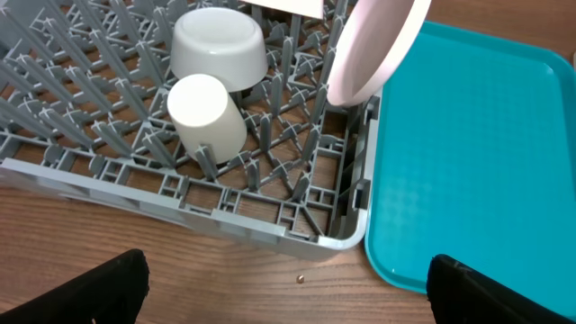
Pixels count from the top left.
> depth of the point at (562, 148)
42.6 centimetres.
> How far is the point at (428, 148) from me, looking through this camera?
40.7 centimetres.
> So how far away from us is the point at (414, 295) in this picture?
33.9 centimetres.
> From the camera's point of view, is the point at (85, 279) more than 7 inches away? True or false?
False.
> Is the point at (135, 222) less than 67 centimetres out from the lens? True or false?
True.
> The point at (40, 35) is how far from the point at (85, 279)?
47.2 centimetres.
